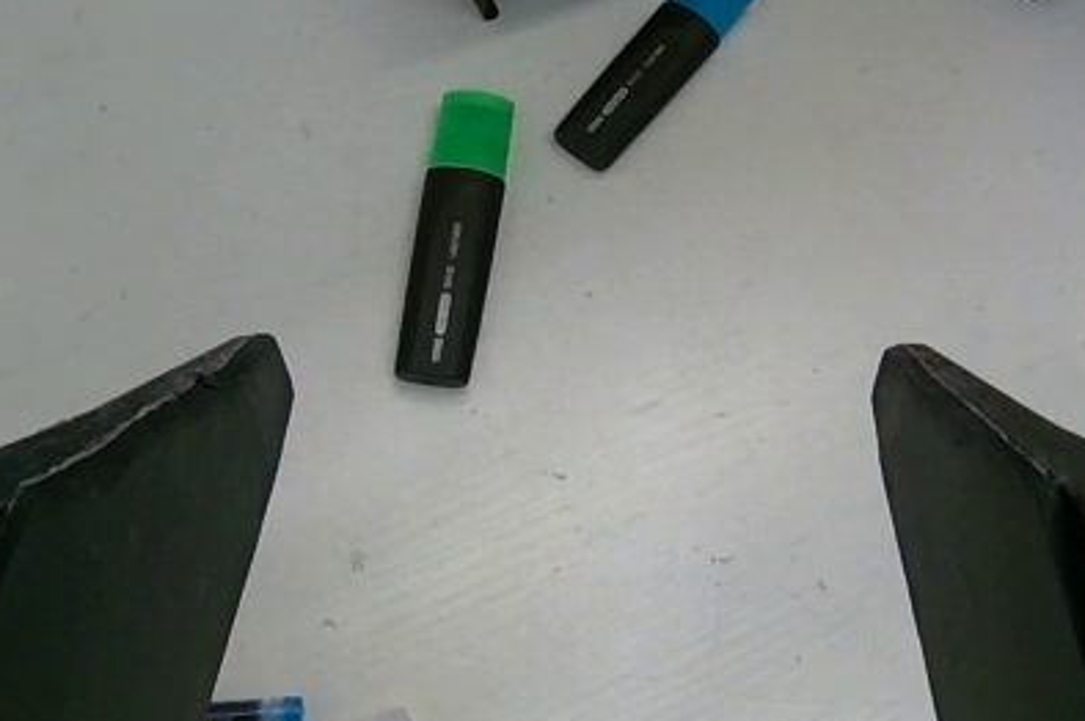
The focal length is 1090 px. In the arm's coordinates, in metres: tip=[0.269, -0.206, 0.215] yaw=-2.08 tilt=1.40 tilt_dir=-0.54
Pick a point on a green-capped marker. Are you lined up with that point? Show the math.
Green-capped marker: pixel (450, 243)
Where the gripper would land, going straight down: (477, 623)
Error right in the picture: about -0.017 m
Error up in the picture: about 0.115 m
Picture right, in the arm's axes = (cos(yaw), sin(yaw)) = (cos(-2.08), sin(-2.08)) = (-0.487, -0.873)
Picture up, in the arm's axes = (-sin(yaw), cos(yaw)) = (0.873, -0.487)
Move = error right * picture right + error up * picture up = -0.017 * (-0.487, -0.873) + 0.115 * (0.873, -0.487) = (0.109, -0.041) m
Target = tip + move = (0.269, -0.206) + (0.109, -0.041) = (0.378, -0.247) m
Distance to move = sqrt(0.109^2 + (-0.041)^2) = 0.116 m
Lined up (within 0.02 m)? 0.116 >= 0.02, so no
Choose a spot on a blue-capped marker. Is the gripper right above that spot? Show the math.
Blue-capped marker: pixel (656, 64)
Where the gripper would land, going straight down: (477, 623)
Error right in the picture: about 0.052 m
Error up in the picture: about 0.196 m
Picture right, in the arm's axes = (cos(yaw), sin(yaw)) = (cos(-2.08), sin(-2.08)) = (-0.487, -0.873)
Picture up, in the arm's axes = (-sin(yaw), cos(yaw)) = (0.873, -0.487)
Move = error right * picture right + error up * picture up = 0.052 * (-0.487, -0.873) + 0.196 * (0.873, -0.487) = (0.146, -0.141) m
Target = tip + move = (0.269, -0.206) + (0.146, -0.141) = (0.415, -0.347) m
Distance to move = sqrt(0.146^2 + (-0.141)^2) = 0.203 m
Lined up (within 0.02 m)? 0.203 >= 0.02, so no
